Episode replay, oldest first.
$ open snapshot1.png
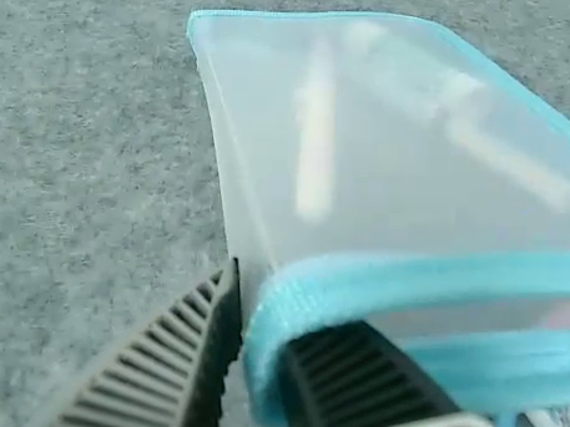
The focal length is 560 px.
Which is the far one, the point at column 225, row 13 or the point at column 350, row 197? the point at column 225, row 13
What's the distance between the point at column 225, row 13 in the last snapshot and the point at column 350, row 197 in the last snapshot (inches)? ~4.6 inches
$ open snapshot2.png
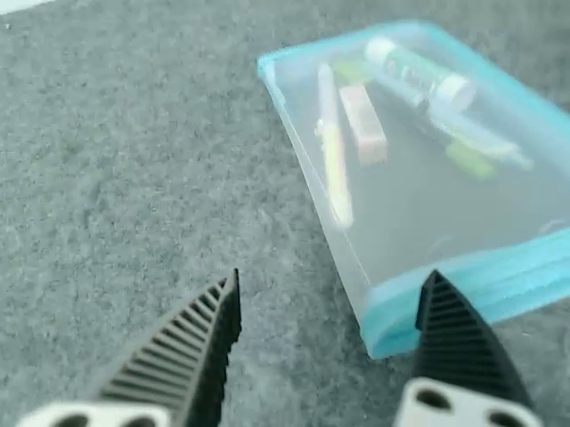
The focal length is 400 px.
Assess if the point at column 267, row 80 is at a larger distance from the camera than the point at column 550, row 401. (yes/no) yes
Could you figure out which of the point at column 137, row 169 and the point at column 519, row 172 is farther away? the point at column 137, row 169
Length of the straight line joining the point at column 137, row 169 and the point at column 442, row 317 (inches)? ~8.3 inches
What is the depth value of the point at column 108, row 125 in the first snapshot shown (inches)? ~9.5 inches
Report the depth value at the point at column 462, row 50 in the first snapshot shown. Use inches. ~10.0 inches
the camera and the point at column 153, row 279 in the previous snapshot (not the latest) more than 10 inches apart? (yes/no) no
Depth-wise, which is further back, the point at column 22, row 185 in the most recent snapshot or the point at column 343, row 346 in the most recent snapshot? the point at column 22, row 185 in the most recent snapshot
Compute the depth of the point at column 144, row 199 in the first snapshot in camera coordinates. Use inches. ~8.8 inches
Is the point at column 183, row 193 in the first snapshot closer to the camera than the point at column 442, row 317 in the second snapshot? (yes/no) no
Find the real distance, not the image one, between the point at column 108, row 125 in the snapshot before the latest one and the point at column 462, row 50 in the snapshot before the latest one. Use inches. ~6.3 inches
